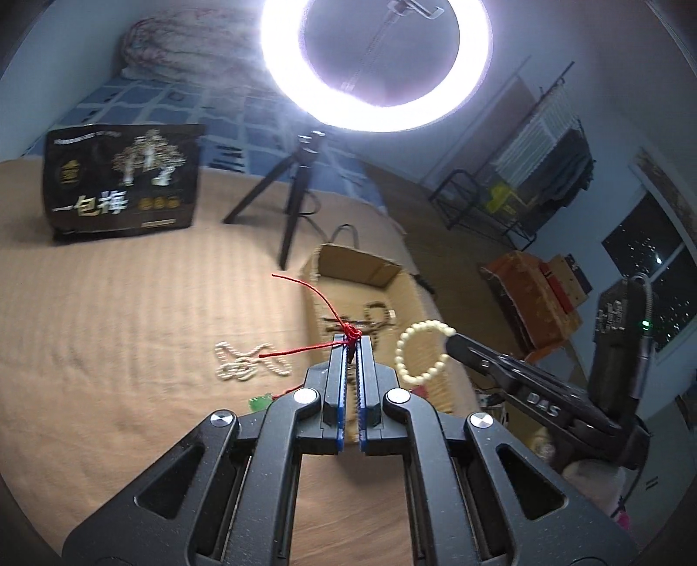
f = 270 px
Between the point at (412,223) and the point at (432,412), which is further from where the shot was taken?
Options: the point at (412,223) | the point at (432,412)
the point at (412,223)
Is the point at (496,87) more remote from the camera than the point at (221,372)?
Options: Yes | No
Yes
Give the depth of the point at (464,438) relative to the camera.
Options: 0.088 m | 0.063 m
0.063 m
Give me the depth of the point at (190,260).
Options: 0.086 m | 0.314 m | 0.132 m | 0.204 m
0.314 m
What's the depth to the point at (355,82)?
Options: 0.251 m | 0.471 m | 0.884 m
0.251 m
